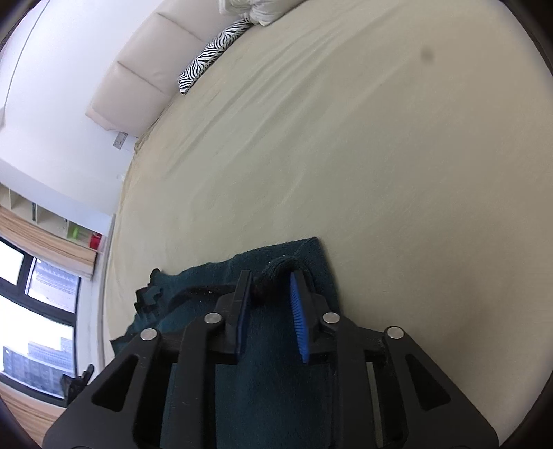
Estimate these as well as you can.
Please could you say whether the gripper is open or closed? It is partly open.
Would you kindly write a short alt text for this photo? A gripper reaches over a dark teal piece of fabric lying on a beige-covered bed, with a window at the left.
What is the depth value of the point at column 172, row 61 in inches? Number only. 39.9
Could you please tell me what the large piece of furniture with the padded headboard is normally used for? It is normally used for sleeping or resting on.
